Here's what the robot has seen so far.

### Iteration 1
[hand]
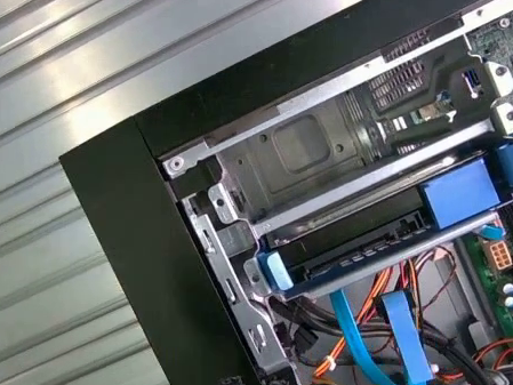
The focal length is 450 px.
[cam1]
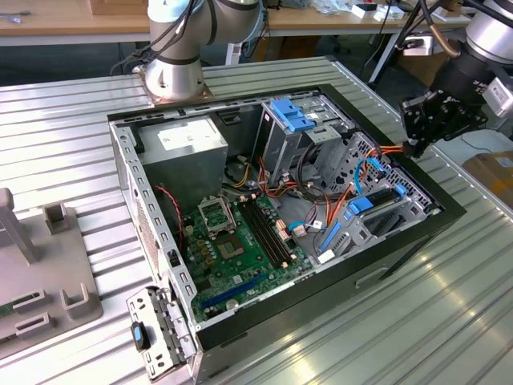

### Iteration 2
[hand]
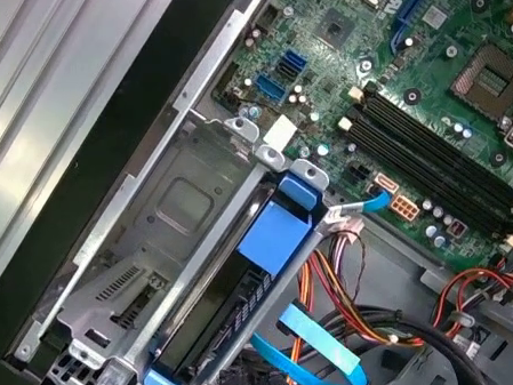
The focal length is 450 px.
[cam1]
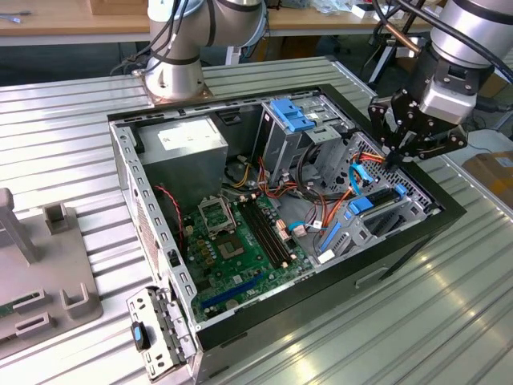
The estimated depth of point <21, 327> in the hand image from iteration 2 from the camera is 179 millimeters.
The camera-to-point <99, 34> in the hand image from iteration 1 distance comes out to 346 millimeters.
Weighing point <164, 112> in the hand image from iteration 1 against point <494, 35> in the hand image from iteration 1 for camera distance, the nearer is point <164, 112> in the hand image from iteration 1.
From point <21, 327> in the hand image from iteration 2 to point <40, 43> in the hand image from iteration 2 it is 247 millimeters.
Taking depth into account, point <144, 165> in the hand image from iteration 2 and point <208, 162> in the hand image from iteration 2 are 166 millimeters apart.
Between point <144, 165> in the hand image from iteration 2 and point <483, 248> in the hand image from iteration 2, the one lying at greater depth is point <483, 248> in the hand image from iteration 2.
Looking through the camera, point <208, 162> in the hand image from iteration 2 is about 347 millimeters away.
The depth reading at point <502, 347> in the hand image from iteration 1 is 348 millimeters.
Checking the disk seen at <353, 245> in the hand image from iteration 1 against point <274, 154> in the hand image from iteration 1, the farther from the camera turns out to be point <274, 154> in the hand image from iteration 1.
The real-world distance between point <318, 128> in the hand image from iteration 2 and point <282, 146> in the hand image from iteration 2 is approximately 63 millimeters.
